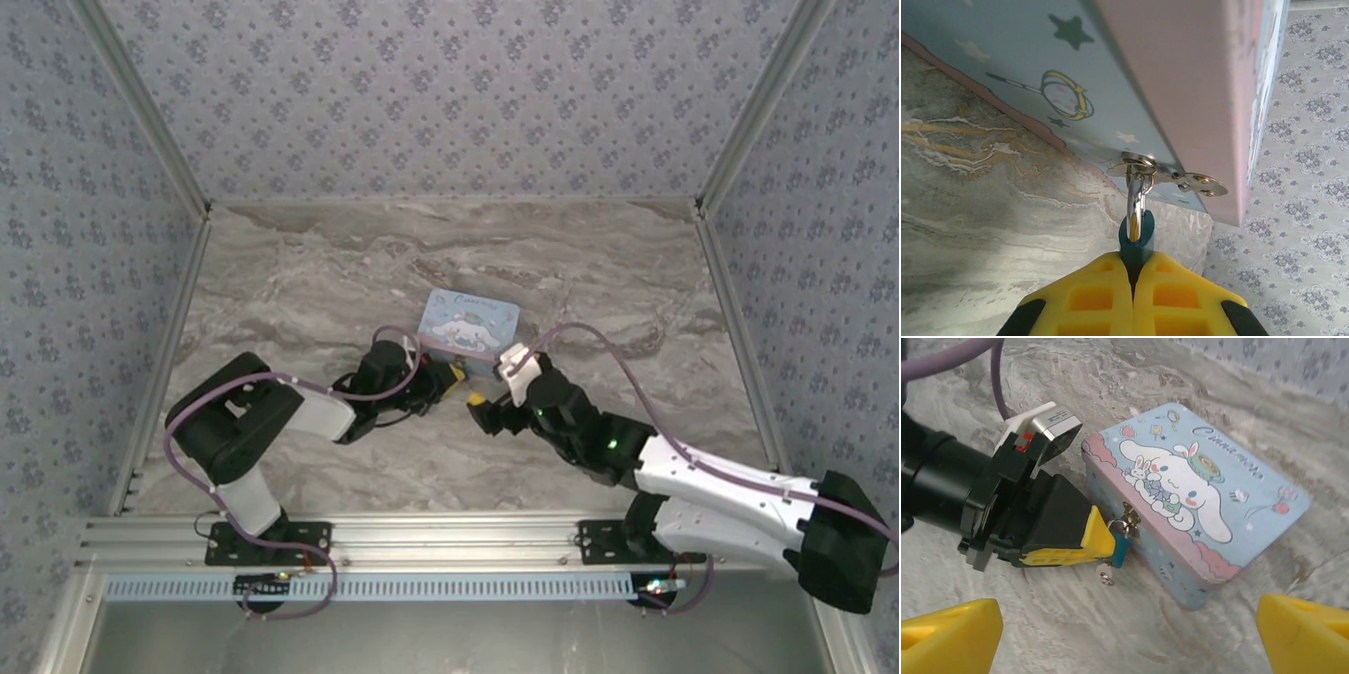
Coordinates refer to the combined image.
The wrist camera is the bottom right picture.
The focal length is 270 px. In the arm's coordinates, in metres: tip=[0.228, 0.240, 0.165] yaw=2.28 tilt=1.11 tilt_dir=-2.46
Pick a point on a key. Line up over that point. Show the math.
Key: at (1105, 575)
Spot straight below the gripper: (1119, 672)
Gap right in the image ≈ -0.013 m
Gap up in the image ≈ 0.069 m
Image right, in the arm's axes = (cos(yaw), sin(yaw)) = (cos(2.28), sin(2.28)) = (-0.651, 0.759)
Image up, in the arm's axes = (-sin(yaw), cos(yaw)) = (-0.759, -0.651)
Move = gap right × image right + gap up × image up = -0.013 × (-0.651, 0.759) + 0.069 × (-0.759, -0.651) = (-0.044, -0.055) m
New position = tip + move = (0.228, 0.240) + (-0.044, -0.055) = (0.184, 0.185) m
Length of the move = √((-0.044)² + (-0.055)²) = 0.070 m
Lined up to begin with (within 0.02 m)? 0.070 ≥ 0.02, so no
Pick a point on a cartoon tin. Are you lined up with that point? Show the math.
Cartoon tin: at (1209, 499)
Spot straight below the gripper: (1119, 672)
Gap right in the image ≈ 0.071 m
Gap up in the image ≈ 0.110 m
Image right, in the arm's axes = (cos(yaw), sin(yaw)) = (cos(2.28), sin(2.28)) = (-0.651, 0.759)
Image up, in the arm's axes = (-sin(yaw), cos(yaw)) = (-0.759, -0.651)
Move = gap right × image right + gap up × image up = 0.071 × (-0.651, 0.759) + 0.110 × (-0.759, -0.651) = (-0.130, -0.018) m
New position = tip + move = (0.228, 0.240) + (-0.130, -0.018) = (0.098, 0.222) m
Length of the move = √((-0.130)² + (-0.018)²) = 0.131 m
Lined up (within 0.02 m)? 0.131 ≥ 0.02, so no
